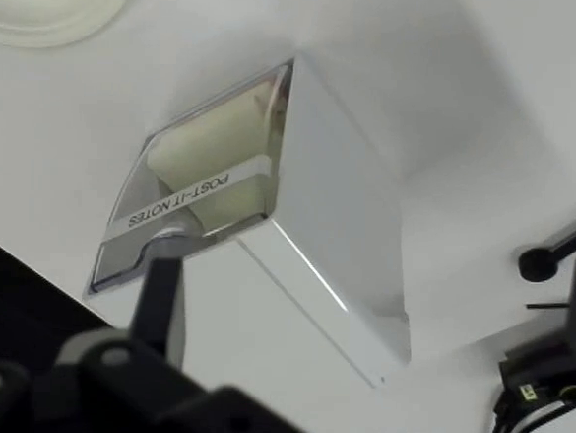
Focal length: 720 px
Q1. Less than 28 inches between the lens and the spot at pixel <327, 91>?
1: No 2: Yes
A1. 2

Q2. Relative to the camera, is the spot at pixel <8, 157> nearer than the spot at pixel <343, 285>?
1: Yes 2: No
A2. 2

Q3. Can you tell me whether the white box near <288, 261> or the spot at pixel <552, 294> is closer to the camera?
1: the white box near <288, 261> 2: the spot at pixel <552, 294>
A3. 1

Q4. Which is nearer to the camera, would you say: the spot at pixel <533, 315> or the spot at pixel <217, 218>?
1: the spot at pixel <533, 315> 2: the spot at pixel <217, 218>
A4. 2

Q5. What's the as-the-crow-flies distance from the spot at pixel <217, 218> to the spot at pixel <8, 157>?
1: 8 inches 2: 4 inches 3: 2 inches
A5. 1

